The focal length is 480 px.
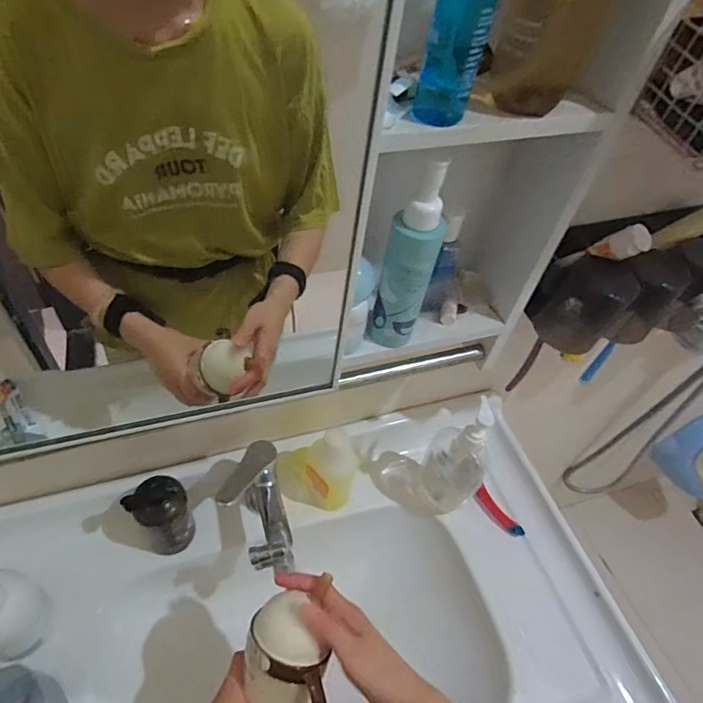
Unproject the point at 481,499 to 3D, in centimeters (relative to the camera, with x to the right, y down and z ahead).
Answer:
(18.4, 21.7, 72.8)

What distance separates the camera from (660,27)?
0.331 metres

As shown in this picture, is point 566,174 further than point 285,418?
No

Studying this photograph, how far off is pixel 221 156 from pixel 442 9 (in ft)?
1.371

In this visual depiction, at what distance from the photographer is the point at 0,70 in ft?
1.724

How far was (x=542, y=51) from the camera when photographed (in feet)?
1.071

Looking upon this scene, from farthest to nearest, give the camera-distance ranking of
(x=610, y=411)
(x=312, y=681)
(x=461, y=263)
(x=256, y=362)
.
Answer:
(x=610, y=411), (x=256, y=362), (x=461, y=263), (x=312, y=681)

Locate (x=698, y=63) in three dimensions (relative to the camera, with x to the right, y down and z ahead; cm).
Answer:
(21.4, -18.0, 33.7)

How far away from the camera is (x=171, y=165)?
2.096ft

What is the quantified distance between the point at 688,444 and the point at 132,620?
4.515ft

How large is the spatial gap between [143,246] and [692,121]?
0.622 meters

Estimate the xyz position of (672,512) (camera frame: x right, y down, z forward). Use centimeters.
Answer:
(96.1, 49.4, 158.2)

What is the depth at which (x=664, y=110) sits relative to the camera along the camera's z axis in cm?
36.4

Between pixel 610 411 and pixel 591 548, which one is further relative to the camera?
pixel 591 548

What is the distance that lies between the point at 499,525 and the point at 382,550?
0.173 metres

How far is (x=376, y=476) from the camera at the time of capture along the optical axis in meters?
0.754

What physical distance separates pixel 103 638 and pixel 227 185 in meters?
0.600

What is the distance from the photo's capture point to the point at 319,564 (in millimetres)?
671

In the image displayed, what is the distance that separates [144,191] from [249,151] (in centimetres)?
15.3

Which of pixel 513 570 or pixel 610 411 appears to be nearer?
pixel 513 570

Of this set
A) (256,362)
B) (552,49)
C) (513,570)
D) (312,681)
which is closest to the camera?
(552,49)

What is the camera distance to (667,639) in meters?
1.486

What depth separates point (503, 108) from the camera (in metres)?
0.348
